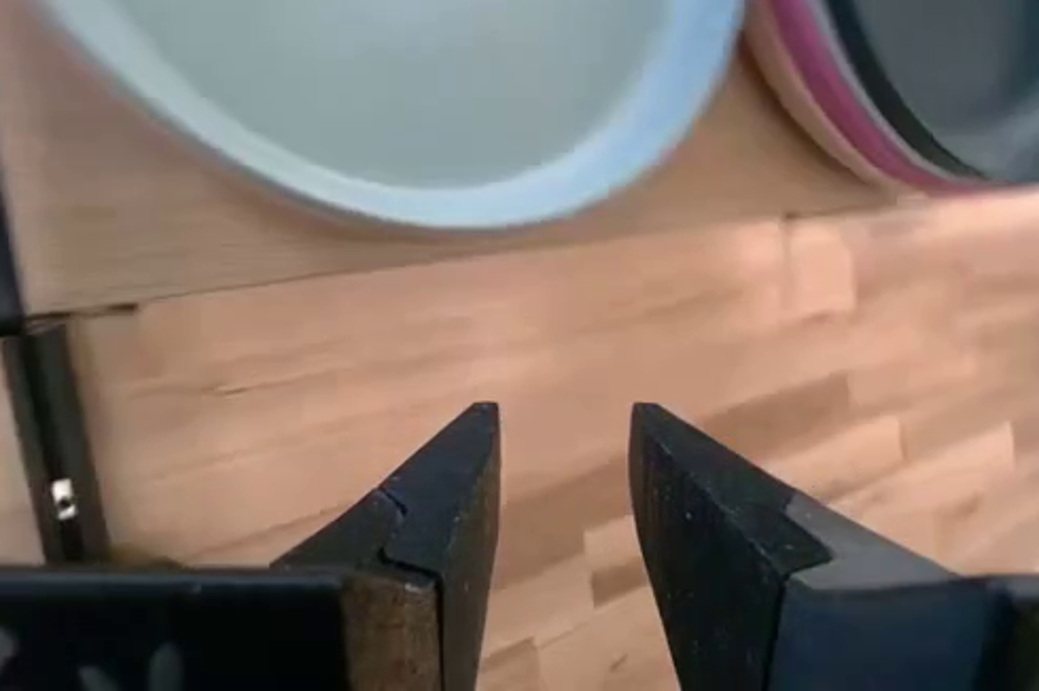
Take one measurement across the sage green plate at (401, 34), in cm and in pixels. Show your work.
Physical size ≈ 14.4 cm
Edges: (117, 78), (717, 78)
Apparent size = 717 - 117 = 600 px
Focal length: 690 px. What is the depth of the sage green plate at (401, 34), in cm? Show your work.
Depth = focal length * physical size / apparent size = 690 * 14.4 / 600 = 16.6 cm
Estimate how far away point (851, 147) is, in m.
0.221
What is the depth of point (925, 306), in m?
0.522
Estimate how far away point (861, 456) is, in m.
0.489
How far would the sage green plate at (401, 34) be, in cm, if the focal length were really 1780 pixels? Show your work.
Depth = focal length * physical size / apparent size = 1780 * 14.4 / 600 = 42.7 cm
